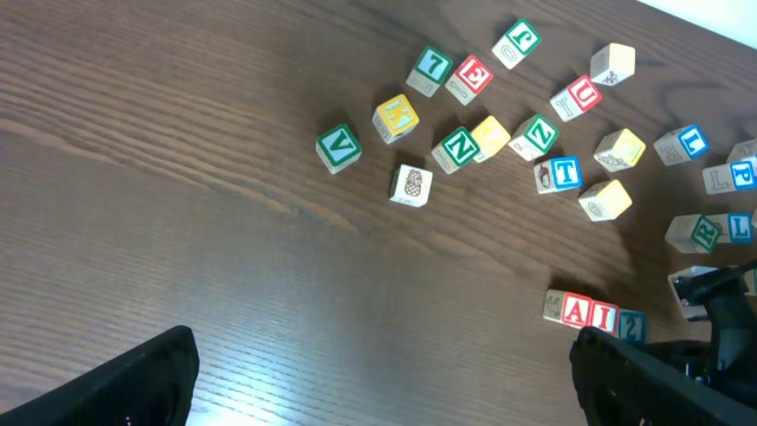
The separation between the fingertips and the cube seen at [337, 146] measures 26.0cm.
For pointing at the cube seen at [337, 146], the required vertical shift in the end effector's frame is down.
